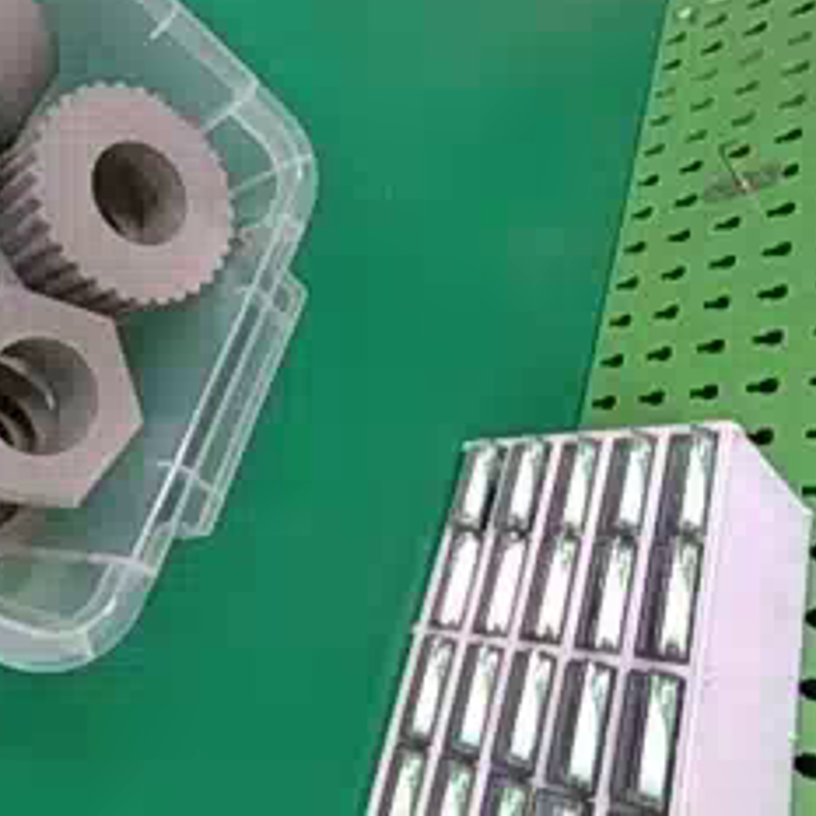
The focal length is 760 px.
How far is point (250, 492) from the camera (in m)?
0.510
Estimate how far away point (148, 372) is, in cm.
37.4
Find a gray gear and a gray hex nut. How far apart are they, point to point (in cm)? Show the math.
Gray gear: pixel (131, 211), depth ~ 39.8 cm
Gray hex nut: pixel (19, 327), depth ~ 31.2 cm
Gap in the image plane ~ 7.3 cm
Depth gap = 39.8 - 31.2 = 8.6 cm
Distance = sqrt(gap in the image plane**2 + depth gap**2) = sqrt(7.3**2 + 8.6**2) = 11.3 cm
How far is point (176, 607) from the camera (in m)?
0.465
